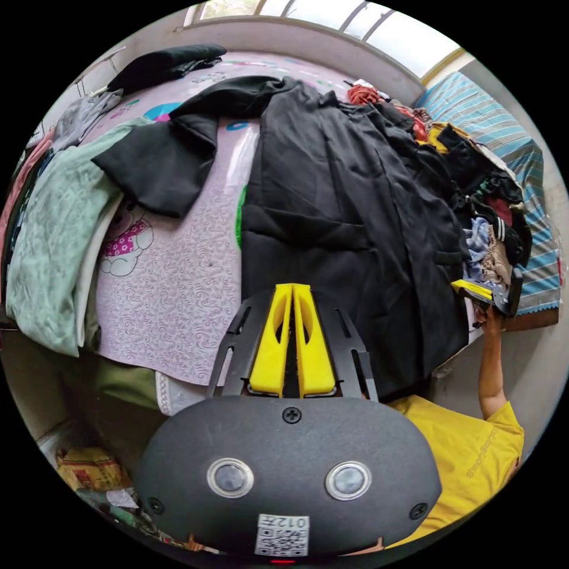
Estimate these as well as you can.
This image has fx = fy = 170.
pixel column 150, row 229 depth value: 16 cm
pixel column 247, row 333 depth value: 8 cm
pixel column 198, row 253 depth value: 17 cm
pixel column 393, row 246 depth value: 26 cm
